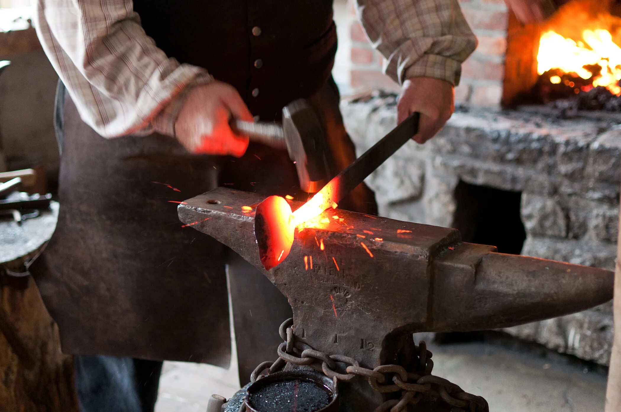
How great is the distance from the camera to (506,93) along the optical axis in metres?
2.25

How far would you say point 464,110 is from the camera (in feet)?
7.39

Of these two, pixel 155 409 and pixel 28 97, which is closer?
pixel 155 409

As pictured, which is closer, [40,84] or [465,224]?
[465,224]

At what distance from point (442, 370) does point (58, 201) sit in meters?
1.50

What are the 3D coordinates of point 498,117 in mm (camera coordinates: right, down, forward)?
(674, -317, 2160)

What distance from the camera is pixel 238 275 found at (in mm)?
1499

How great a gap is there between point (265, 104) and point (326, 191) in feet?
1.53

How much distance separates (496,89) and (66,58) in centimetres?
157

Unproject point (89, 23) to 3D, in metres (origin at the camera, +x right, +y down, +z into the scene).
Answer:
(-0.40, -0.34, 1.10)

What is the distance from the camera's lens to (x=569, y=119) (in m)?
2.10

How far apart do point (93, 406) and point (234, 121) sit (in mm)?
990

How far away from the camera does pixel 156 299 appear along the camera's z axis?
1.52 metres

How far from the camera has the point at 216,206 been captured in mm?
1064

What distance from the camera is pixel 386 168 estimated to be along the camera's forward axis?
94.0 inches

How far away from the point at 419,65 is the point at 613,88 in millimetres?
1109

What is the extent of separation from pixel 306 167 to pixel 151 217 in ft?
2.00

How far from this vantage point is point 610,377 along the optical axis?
77 centimetres

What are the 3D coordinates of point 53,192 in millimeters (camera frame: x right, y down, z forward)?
(-1418, -75, 3324)

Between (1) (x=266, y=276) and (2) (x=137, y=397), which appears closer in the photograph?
(1) (x=266, y=276)

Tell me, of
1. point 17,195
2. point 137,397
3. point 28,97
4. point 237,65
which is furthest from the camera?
point 28,97

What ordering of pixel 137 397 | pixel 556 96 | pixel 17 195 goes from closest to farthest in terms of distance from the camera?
pixel 137 397 → pixel 17 195 → pixel 556 96

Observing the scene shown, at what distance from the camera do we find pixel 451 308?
89cm
